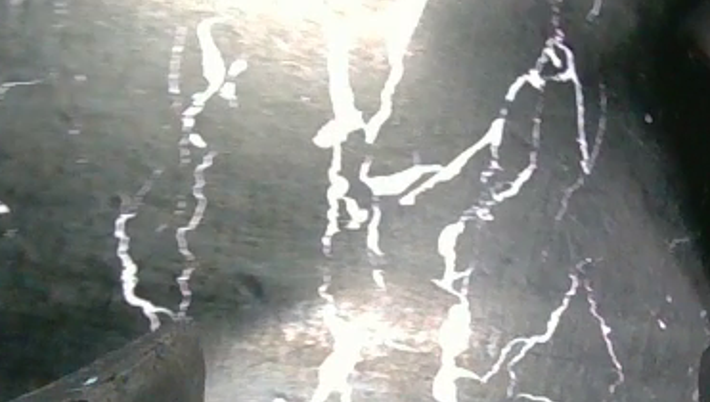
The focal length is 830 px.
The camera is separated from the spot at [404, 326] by 22.8 centimetres.
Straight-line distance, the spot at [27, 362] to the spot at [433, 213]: 10.6 centimetres.
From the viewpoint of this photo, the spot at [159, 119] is 20.3 centimetres away.
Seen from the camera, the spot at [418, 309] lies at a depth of 22.8 centimetres.
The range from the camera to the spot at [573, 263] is 24.2 centimetres.
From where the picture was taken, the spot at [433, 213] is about 22.6 centimetres away.
